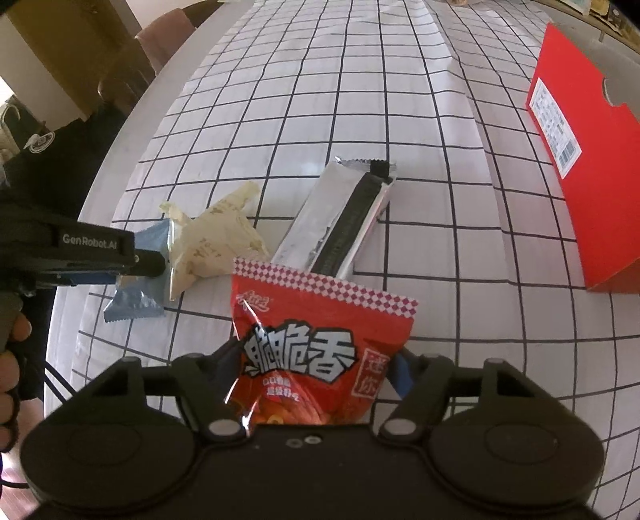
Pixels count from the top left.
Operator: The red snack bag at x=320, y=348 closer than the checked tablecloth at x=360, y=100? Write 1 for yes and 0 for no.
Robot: 1
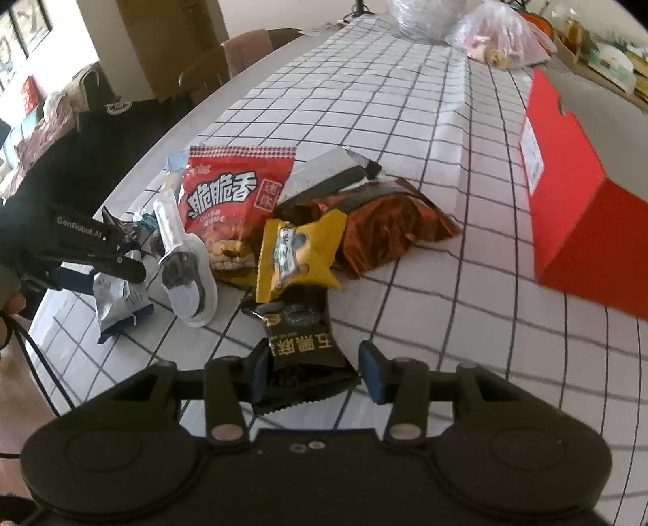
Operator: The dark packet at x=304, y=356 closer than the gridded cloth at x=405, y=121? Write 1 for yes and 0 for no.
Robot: 1
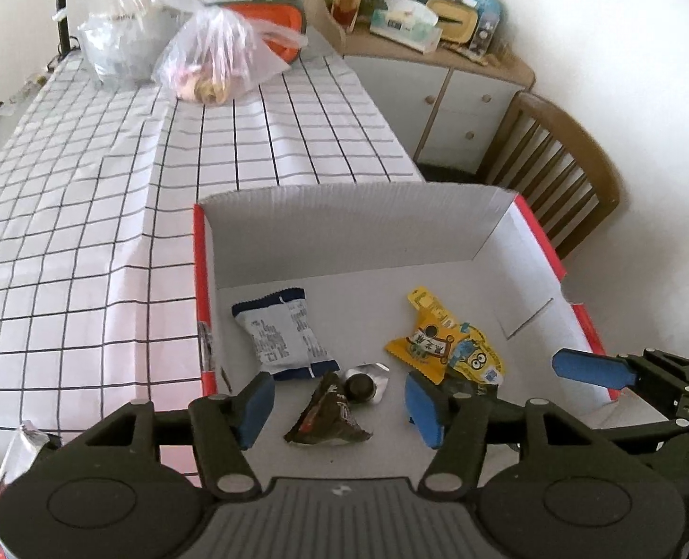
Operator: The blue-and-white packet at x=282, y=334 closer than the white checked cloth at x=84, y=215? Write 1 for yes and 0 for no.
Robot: 1
